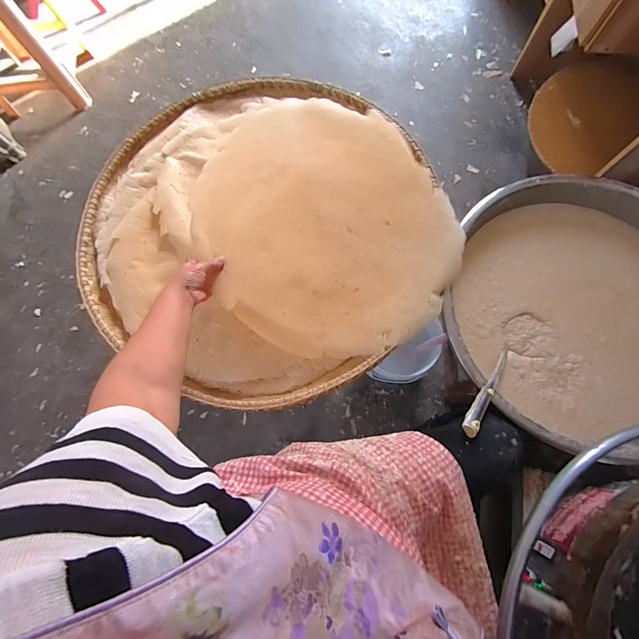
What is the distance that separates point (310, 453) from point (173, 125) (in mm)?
827

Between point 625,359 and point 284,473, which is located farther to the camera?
point 625,359

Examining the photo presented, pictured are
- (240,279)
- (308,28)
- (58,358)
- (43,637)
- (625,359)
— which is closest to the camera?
(43,637)

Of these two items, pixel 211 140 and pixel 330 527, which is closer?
pixel 330 527

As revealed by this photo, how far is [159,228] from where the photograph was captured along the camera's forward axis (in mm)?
727

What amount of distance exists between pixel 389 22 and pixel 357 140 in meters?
1.247

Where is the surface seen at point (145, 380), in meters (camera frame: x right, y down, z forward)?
(-0.197, 0.069, 0.372)

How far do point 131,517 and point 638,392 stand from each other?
92.1 centimetres

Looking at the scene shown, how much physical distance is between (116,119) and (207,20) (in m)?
0.642

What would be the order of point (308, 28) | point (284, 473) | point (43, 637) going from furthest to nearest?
point (308, 28) → point (284, 473) → point (43, 637)

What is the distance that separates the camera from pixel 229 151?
0.651 meters

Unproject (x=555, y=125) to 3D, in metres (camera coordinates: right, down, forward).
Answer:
(0.809, -0.666, 1.128)

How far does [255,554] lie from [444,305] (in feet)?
2.003

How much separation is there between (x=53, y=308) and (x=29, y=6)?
4.229 ft

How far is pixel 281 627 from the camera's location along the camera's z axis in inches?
7.16

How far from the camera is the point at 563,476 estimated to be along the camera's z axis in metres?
0.482

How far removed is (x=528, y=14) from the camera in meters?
1.507

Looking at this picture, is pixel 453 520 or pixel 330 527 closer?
pixel 330 527

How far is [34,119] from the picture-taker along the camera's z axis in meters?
1.328

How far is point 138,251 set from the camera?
2.347 ft

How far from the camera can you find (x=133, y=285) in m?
0.696

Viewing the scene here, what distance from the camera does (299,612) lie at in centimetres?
19.3

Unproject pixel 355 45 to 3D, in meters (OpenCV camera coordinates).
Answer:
(0.161, -1.210, 1.455)
